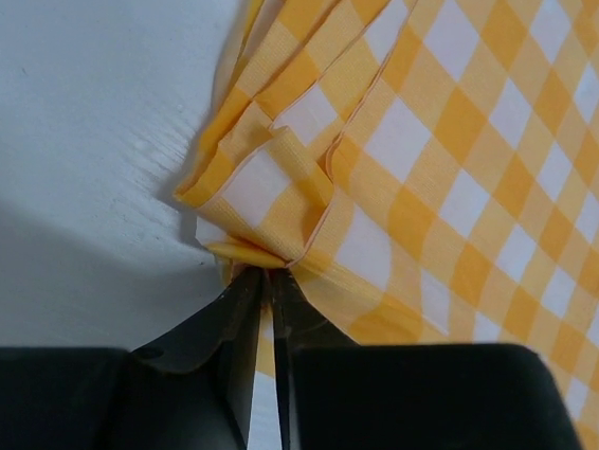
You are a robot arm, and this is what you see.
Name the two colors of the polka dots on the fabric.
It's checked, not polka-dotted; yellow and white.
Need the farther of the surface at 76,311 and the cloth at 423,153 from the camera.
the cloth at 423,153
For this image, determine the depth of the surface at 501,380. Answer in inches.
1.3 inches
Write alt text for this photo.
Dark gripper fingers pinch the corner of a folded yellow and white checked cloth on a pale surface.
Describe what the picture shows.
A close-up view shows a black gripper at the bottom edge holding part of a folded yellow-and-white checked cloth that lies on a plain, light-colored surface.
